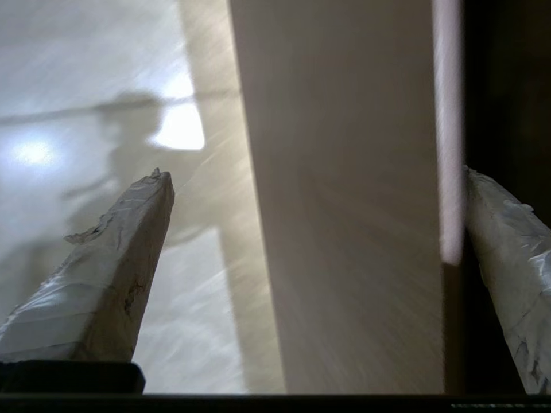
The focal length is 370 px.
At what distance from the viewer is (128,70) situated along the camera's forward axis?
1.527 feet

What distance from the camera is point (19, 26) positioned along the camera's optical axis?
0.434 meters

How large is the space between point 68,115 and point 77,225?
0.144 meters

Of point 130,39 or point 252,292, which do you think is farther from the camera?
point 252,292

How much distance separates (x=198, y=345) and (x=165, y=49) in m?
0.430

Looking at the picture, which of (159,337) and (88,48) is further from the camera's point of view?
(159,337)

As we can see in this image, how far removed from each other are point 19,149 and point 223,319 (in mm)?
361

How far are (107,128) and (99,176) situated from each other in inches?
2.53

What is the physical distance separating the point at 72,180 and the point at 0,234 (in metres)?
0.118

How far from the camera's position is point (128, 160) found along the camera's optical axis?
19.38 inches

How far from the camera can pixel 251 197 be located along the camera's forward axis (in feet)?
1.753

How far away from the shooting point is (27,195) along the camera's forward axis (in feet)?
1.582

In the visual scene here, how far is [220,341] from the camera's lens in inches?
22.94

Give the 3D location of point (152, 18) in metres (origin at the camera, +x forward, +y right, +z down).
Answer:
(0.455, -0.150, -0.231)

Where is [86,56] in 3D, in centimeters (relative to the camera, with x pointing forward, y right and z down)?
(45.3, -23.0, -18.3)

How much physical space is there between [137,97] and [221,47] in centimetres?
12.4

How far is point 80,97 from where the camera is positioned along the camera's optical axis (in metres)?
0.464

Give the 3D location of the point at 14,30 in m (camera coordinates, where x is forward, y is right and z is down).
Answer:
(0.435, -0.304, -0.205)

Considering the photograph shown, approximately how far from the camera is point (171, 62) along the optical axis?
1.547ft

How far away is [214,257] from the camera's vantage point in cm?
54.7
